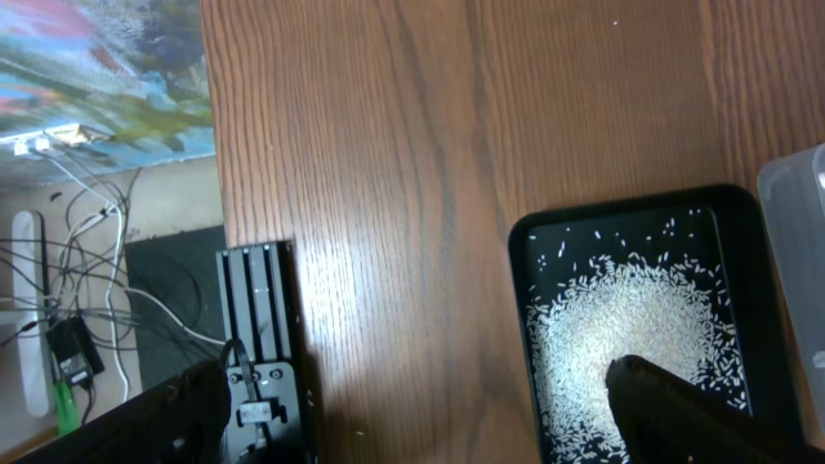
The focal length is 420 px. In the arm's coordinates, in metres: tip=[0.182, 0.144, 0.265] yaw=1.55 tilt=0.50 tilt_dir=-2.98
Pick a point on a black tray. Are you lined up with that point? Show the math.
Black tray: at (558, 255)
Going straight down, the gripper lands at: (445, 283)
Offset right in the picture ≈ 0.096 m
Offset up in the picture ≈ 0.025 m
Picture right, in the arm's axes = (cos(yaw), sin(yaw)) = (cos(1.55), sin(1.55)) = (0.021, 1.000)
Picture up, in the arm's axes = (-sin(yaw), cos(yaw)) = (-1.000, 0.021)
Move = offset right × picture right + offset up × picture up = 0.096 × (0.021, 1.000) + 0.025 × (-1.000, 0.021) = (-0.023, 0.097) m
Target = tip + move = (0.182, 0.144) + (-0.023, 0.097) = (0.159, 0.241) m
Distance to move = √((-0.023)² + 0.097²) = 0.100 m
Lined up (within 0.02 m)? 0.100 ≥ 0.02, so no
